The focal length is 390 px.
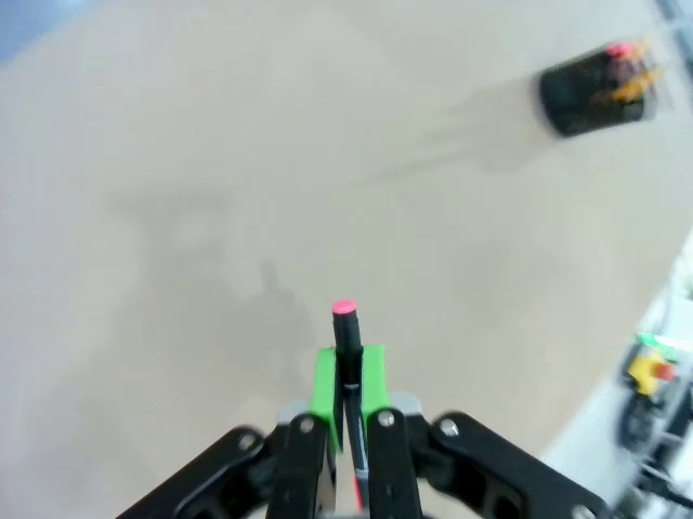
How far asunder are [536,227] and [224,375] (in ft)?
1.016

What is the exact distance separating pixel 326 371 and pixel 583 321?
377mm

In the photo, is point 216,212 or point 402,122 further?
point 402,122

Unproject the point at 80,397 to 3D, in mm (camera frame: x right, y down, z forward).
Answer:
(-189, 93, 222)

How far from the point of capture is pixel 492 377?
343 mm

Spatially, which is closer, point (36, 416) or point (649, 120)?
point (36, 416)

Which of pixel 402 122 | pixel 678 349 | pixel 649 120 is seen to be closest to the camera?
pixel 402 122

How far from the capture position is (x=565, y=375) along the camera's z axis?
38.5cm

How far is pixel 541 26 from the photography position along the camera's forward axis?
13.96 inches

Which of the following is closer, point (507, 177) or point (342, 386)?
point (342, 386)

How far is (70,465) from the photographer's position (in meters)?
0.215

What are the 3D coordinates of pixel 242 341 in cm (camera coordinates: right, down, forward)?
(-7.3, 5.2, 26.3)

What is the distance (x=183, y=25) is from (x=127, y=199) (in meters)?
0.136

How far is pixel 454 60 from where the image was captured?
31.3 cm

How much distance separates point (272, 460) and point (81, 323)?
0.204 meters

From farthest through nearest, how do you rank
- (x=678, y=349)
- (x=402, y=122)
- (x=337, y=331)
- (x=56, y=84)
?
(x=678, y=349)
(x=402, y=122)
(x=56, y=84)
(x=337, y=331)

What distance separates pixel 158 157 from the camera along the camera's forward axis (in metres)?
0.237

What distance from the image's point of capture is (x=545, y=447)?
380 mm

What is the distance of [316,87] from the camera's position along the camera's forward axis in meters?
0.273

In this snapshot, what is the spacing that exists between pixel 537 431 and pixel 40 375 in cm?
47.0

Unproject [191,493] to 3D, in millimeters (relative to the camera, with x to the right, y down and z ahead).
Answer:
(-39, 56, 80)

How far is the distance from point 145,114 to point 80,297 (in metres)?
0.133

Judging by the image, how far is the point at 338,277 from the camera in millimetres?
286
